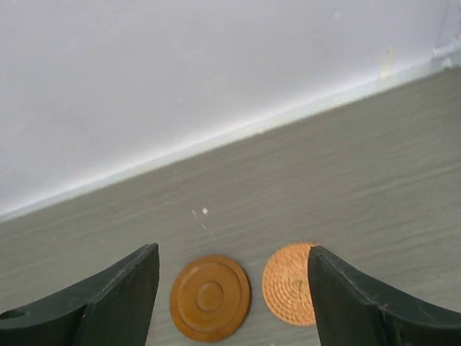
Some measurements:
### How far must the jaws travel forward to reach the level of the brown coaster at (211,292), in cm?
~11.8 centimeters

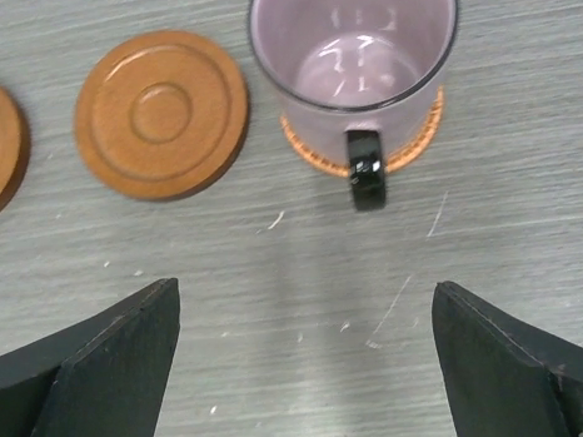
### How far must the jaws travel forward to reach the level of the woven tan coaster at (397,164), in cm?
~12.7 centimeters

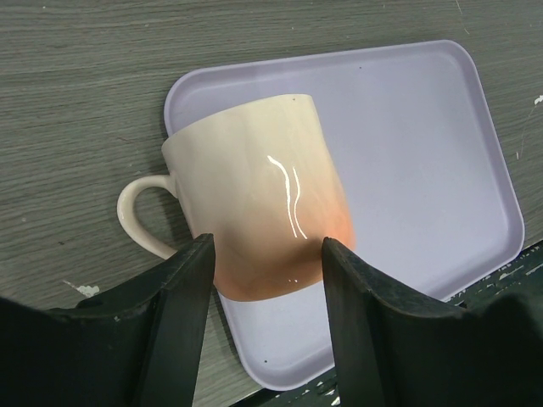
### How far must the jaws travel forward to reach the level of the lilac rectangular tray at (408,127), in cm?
~16.1 centimeters

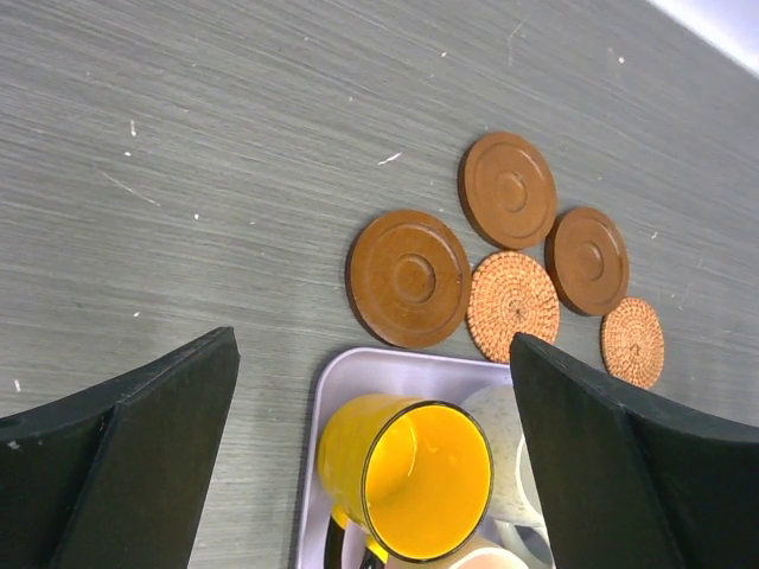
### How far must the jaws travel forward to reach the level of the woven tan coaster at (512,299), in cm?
~17.1 centimeters

